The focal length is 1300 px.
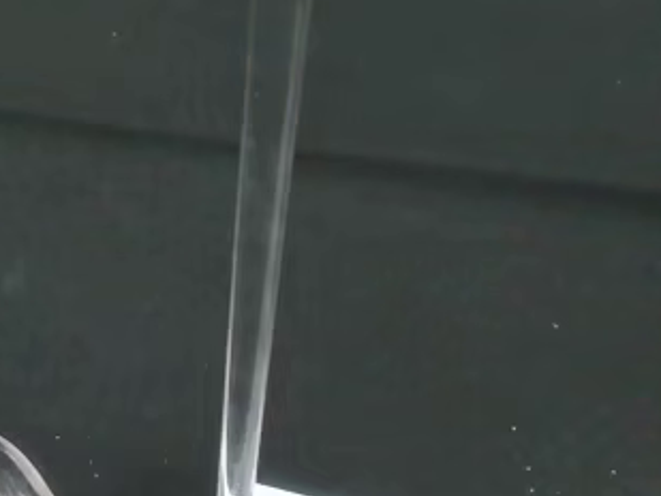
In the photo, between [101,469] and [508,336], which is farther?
[508,336]

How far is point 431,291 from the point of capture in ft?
1.660

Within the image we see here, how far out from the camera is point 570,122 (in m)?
0.582

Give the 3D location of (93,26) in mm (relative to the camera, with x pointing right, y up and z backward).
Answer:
(-109, 102, -594)

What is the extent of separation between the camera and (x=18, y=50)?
1.893 feet

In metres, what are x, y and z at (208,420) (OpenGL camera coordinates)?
(-0.042, -0.060, -0.453)

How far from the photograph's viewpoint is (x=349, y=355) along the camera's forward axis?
1.578 ft

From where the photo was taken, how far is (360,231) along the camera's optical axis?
0.524m

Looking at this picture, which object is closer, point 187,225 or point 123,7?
point 187,225

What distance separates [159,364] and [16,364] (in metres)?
0.051

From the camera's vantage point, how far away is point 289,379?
1.546 ft

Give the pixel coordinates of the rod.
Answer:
(266, 184)

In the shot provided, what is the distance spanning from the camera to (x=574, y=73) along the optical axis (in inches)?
23.85

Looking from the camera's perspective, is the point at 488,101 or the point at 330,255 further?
the point at 488,101

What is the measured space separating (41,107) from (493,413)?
0.232 metres

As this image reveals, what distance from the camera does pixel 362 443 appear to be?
1.496 feet

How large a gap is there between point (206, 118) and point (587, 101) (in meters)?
0.171

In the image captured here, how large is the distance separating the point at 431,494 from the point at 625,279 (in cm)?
13.2
